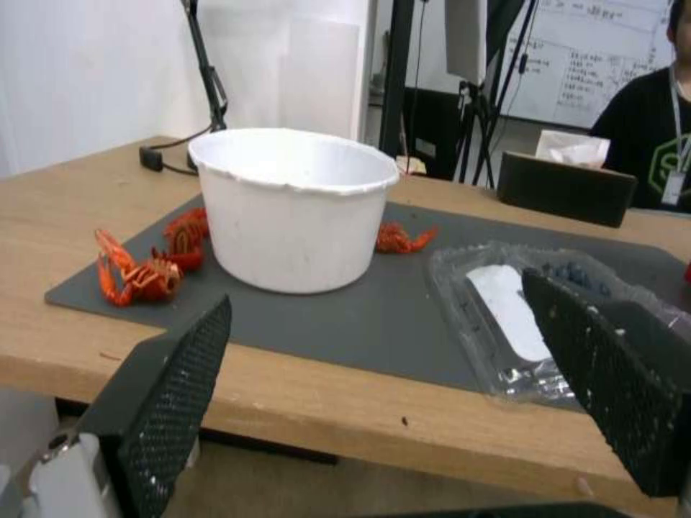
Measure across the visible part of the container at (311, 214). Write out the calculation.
Real span: about 17.4 cm
Endpoints: (203, 197), (378, 226)
Span in the image = sqrt((378 - 203)^2 + (226 - 197)^2) = 177 px
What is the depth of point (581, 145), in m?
0.711
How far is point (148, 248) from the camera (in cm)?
39.7
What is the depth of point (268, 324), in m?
0.310
